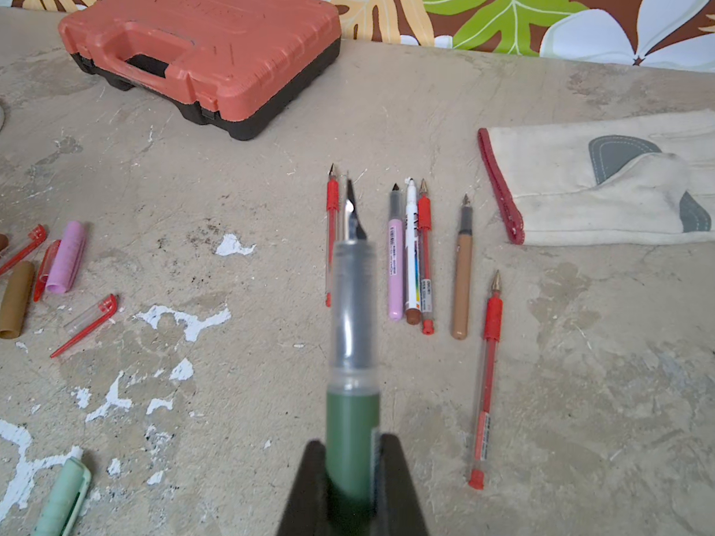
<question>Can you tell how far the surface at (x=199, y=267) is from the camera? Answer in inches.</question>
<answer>~11.9 inches</answer>
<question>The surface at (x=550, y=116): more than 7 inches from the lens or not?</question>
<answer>yes</answer>
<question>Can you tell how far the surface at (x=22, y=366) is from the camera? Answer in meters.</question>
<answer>~0.259 meters</answer>
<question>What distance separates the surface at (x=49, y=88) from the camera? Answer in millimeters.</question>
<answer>~428 millimeters</answer>
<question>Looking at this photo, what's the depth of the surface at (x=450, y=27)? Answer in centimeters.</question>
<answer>~49.0 centimeters</answer>
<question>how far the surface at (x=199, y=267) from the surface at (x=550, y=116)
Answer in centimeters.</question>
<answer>~36.7 centimeters</answer>
